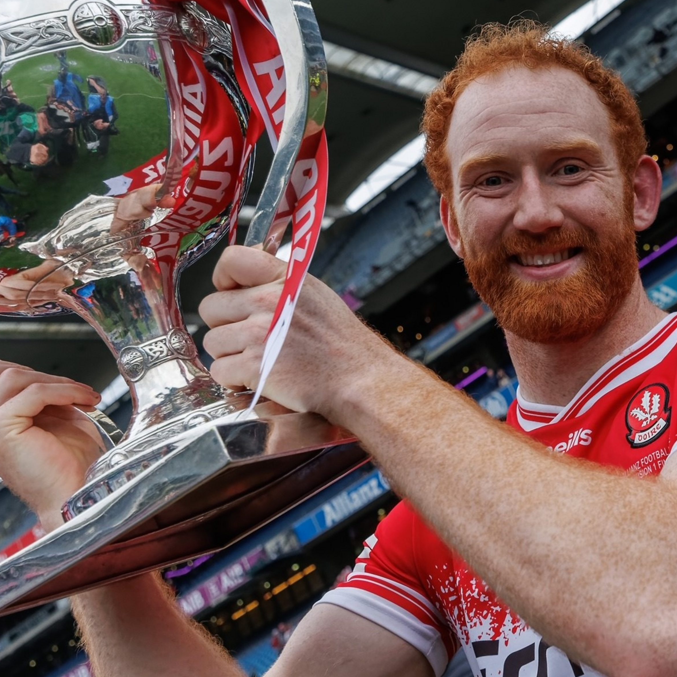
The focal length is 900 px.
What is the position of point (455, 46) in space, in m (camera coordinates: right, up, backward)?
(1.74, 4.36, -13.45)

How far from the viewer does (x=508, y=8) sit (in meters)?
13.2

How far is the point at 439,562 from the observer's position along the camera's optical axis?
1003mm

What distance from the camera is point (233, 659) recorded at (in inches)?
40.1

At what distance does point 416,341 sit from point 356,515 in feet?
13.1

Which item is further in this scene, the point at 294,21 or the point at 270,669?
the point at 270,669

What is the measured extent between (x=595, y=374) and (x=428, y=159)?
388 mm

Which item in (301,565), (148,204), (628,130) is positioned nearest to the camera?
(148,204)

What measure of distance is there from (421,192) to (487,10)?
3.15 meters

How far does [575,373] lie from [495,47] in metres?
0.40

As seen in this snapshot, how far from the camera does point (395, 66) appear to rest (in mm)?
13253

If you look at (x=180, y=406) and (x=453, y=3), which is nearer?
(x=180, y=406)

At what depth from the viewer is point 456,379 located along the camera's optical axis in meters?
15.1

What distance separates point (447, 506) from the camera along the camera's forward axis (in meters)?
0.62

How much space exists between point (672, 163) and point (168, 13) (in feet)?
45.4

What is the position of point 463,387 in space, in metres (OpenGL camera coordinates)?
(2.04, -0.81, -14.81)

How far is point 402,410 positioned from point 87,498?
0.23m

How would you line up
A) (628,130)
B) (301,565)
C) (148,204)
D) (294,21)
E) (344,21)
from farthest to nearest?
(301,565), (344,21), (628,130), (148,204), (294,21)

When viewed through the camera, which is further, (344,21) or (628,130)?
(344,21)

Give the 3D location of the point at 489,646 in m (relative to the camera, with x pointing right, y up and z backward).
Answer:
(0.15, -0.31, -0.92)

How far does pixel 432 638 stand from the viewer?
103 cm

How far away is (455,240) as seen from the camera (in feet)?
3.71

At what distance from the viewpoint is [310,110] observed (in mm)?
604
